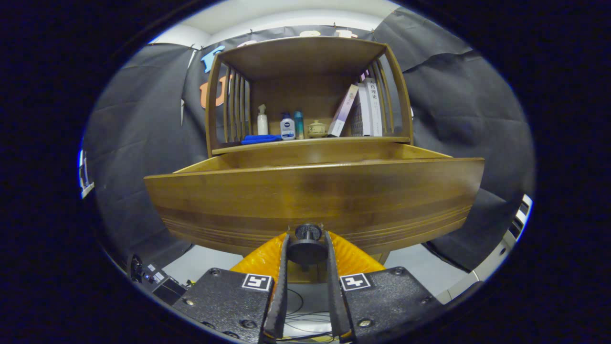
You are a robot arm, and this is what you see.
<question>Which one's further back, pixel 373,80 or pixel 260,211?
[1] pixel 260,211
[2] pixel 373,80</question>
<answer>2</answer>
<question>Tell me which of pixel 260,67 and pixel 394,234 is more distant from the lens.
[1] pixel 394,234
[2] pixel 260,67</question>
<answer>2</answer>
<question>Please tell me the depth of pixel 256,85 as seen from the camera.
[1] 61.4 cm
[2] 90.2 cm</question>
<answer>1</answer>
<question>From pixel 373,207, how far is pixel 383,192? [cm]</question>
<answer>1.9 cm.</answer>
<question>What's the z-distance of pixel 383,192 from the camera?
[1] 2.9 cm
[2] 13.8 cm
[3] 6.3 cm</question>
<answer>2</answer>
